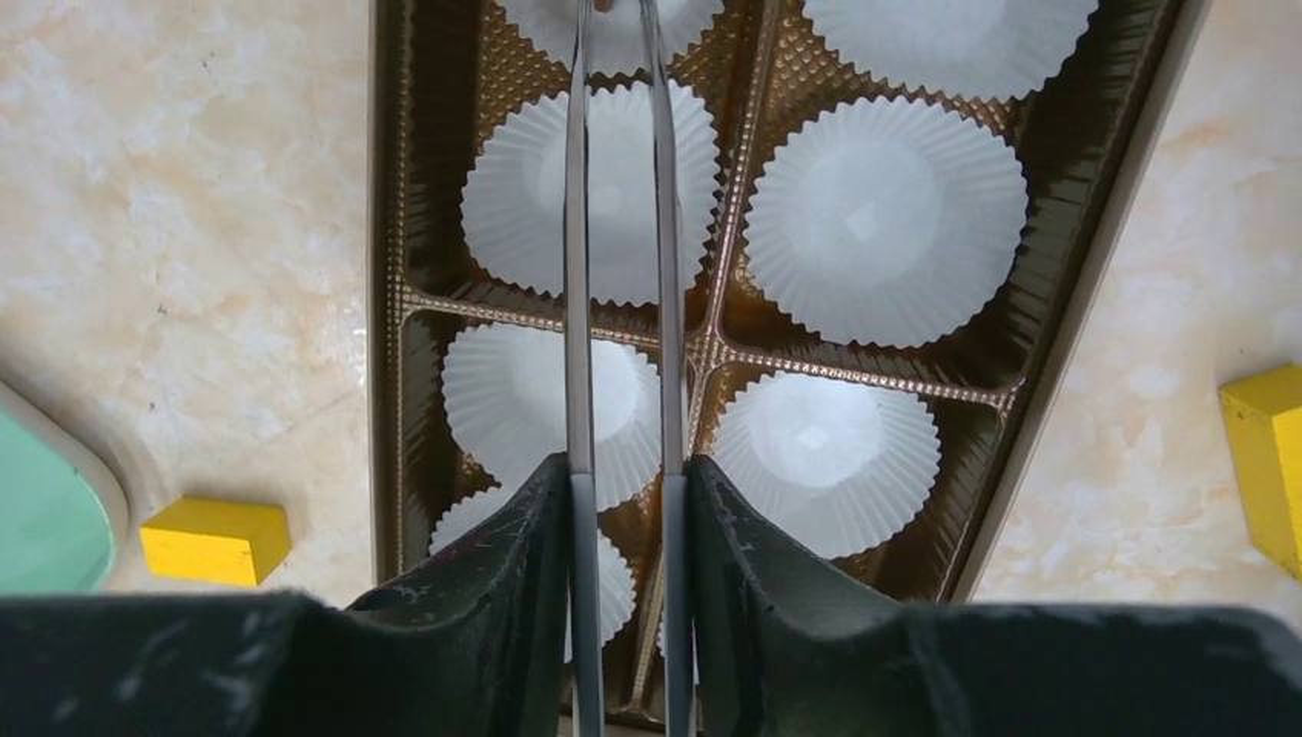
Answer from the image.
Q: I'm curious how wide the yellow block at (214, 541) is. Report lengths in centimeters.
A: Probably around 3.4 cm.
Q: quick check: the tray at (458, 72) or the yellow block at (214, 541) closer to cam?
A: The tray, by the look of it.
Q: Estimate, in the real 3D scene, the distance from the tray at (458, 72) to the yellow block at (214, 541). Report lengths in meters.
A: Somewhere around 0.218 m.
